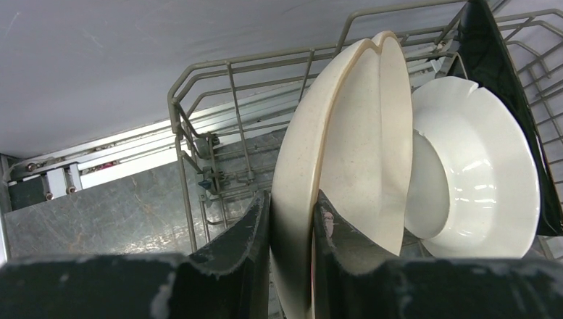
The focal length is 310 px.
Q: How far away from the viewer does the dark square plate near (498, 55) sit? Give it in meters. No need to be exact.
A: 0.24 m.
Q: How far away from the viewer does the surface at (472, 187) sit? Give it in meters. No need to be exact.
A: 0.26 m.
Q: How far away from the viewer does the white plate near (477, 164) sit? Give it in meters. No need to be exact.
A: 0.26 m.
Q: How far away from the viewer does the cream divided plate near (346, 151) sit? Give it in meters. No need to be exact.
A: 0.21 m.
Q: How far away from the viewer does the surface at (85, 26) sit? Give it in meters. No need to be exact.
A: 0.28 m.
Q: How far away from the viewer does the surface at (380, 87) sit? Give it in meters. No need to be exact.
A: 0.22 m.
